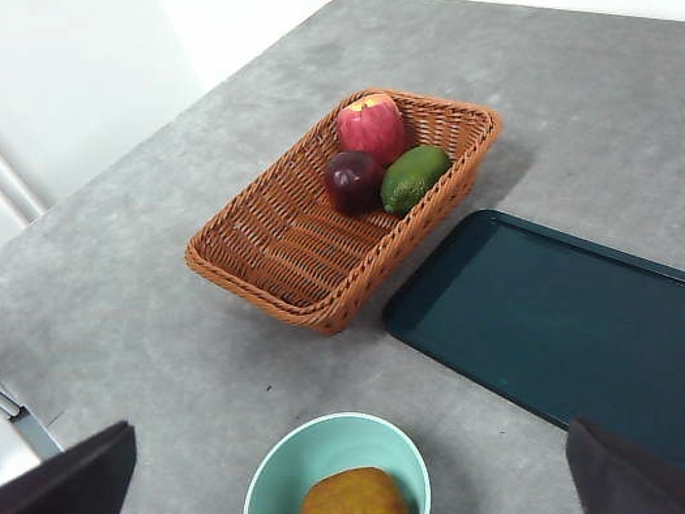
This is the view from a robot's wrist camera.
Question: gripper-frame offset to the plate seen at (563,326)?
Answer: Move 16.5 cm right, 11.6 cm down and 31.6 cm forward.

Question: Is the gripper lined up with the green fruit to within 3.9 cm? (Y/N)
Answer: N

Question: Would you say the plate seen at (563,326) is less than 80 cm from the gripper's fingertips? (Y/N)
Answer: Y

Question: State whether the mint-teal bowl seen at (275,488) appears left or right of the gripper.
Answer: Looks like left.

